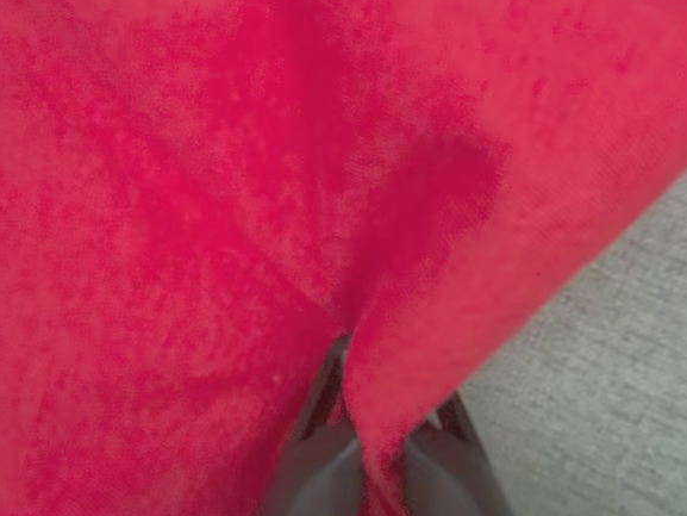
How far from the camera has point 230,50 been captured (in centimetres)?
10.6

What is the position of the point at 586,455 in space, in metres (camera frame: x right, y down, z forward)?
(0.042, 0.034, 0.098)

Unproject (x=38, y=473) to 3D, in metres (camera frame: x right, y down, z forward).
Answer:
(-0.061, 0.043, 0.115)

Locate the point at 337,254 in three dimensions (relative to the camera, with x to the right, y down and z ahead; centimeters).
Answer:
(-0.1, 0.0, 10.2)

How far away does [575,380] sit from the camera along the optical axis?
9.8 cm

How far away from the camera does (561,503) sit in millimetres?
99

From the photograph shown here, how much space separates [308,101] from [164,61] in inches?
1.10

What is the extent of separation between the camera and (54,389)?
0.377ft

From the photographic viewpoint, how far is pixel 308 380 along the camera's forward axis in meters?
0.102

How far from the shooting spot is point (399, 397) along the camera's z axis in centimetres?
8.5

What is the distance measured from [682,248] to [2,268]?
12.6cm

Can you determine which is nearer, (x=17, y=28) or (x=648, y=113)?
(x=648, y=113)

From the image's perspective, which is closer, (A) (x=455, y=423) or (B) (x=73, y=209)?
(A) (x=455, y=423)

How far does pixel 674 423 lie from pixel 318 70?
8.4 cm

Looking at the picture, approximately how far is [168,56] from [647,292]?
0.093m

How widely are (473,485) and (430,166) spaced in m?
0.049

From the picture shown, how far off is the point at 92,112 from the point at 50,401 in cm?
5.7

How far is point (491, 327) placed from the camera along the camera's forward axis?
8.9 centimetres

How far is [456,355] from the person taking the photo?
8.8cm

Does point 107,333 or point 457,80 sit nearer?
point 457,80

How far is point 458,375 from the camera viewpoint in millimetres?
89
